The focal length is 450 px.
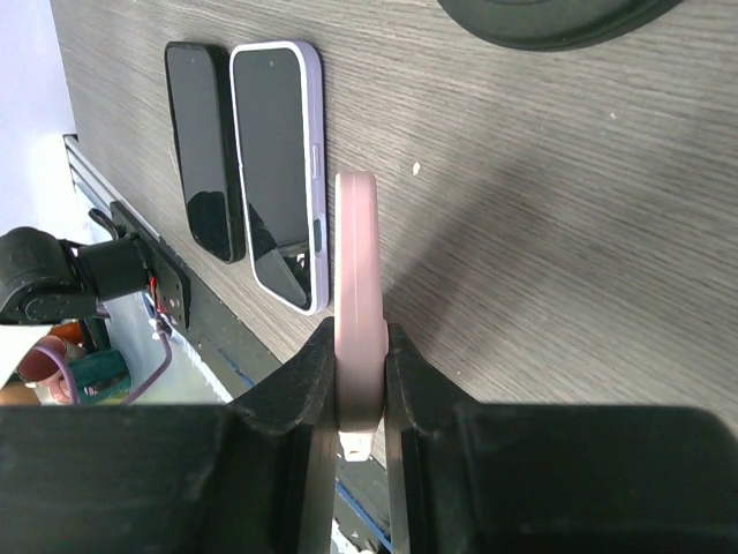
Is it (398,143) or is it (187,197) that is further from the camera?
(187,197)

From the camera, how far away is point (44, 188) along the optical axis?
2.214 feet

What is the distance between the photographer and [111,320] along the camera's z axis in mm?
767

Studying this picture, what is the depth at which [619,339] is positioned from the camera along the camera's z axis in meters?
0.15

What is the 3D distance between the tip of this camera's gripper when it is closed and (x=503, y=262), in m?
0.07

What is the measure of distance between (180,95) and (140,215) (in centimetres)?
22.6

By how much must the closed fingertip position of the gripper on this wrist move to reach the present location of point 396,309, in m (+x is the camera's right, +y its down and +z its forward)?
(0.016, -0.001, 0.083)

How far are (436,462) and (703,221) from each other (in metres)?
0.12

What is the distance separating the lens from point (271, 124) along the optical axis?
0.25 meters

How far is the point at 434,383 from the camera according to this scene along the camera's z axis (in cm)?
8.9

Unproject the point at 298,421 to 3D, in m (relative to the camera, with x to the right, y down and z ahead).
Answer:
(-0.011, 0.021, 0.067)

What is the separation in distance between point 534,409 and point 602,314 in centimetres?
13.9

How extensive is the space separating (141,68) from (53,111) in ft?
1.19

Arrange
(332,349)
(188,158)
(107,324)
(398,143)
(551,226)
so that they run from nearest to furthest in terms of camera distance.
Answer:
(332,349) < (551,226) < (398,143) < (188,158) < (107,324)

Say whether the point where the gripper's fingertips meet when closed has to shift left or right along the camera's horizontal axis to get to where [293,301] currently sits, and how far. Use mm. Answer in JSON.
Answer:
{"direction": "left", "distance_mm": 45}

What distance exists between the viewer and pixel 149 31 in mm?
350

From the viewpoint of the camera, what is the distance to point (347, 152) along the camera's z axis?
0.739ft

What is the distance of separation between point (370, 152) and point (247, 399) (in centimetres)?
15.7

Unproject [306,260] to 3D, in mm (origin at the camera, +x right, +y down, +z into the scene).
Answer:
(-37, -9, 259)

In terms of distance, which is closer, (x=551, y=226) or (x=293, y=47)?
(x=551, y=226)

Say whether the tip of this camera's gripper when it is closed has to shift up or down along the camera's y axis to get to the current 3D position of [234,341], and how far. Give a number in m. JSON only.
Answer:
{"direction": "down", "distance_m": 0.040}

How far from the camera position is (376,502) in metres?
0.30

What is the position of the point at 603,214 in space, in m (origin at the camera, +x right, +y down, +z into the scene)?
(0.075, -0.020, 0.145)

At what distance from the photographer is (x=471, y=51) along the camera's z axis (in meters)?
0.16

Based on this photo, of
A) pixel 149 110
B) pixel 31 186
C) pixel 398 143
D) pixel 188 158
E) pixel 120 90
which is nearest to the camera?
pixel 398 143

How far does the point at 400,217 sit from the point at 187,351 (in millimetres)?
385

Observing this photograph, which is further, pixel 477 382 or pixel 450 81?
pixel 477 382
